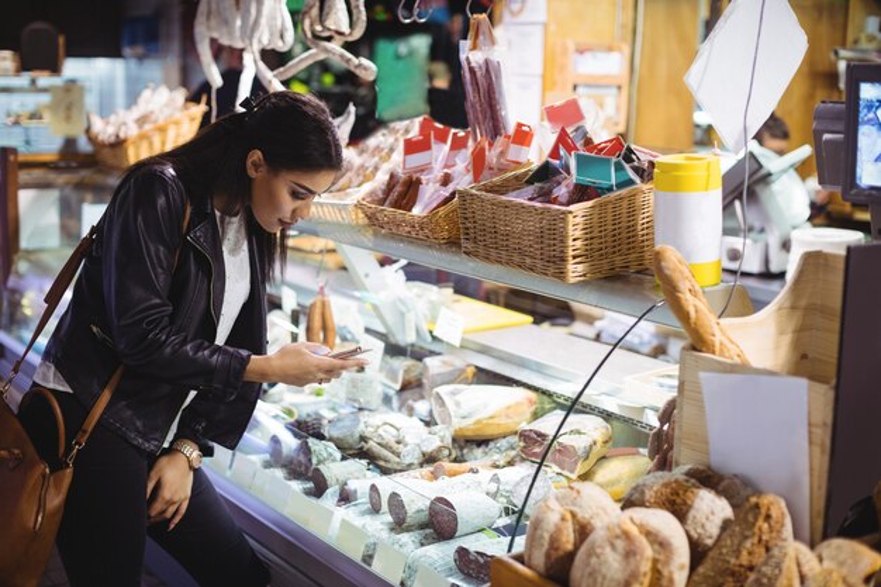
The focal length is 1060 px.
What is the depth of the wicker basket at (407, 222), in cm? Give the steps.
Edges: (355, 205), (458, 203)
Physical size: about 25.5 cm
Apparent size = sqrt((458 - 355)^2 + (205 - 203)^2) = 103 px
Depth = focal length * physical size / apparent size = 1060 * 25.5 / 103 = 262.4 cm
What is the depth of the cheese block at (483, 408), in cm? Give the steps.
Edges: (431, 408), (536, 408)
Physical size: about 28.5 cm
Apparent size = 536 - 431 = 105 px
Depth = focal length * physical size / apparent size = 1060 * 28.5 / 105 = 287.7 cm
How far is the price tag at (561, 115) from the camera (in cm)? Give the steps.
Edges: (545, 119), (582, 108)
Physical size: about 9.4 cm
Apparent size = sqrt((582 - 545)^2 + (119 - 108)^2) = 39 px
Depth = focal length * physical size / apparent size = 1060 * 9.4 / 39 = 255.5 cm
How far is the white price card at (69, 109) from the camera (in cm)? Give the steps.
Edges: (67, 82), (67, 137)
Physical size: about 28.9 cm
Apparent size = 137 - 82 = 55 px
Depth = focal length * physical size / apparent size = 1060 * 28.9 / 55 = 557.0 cm
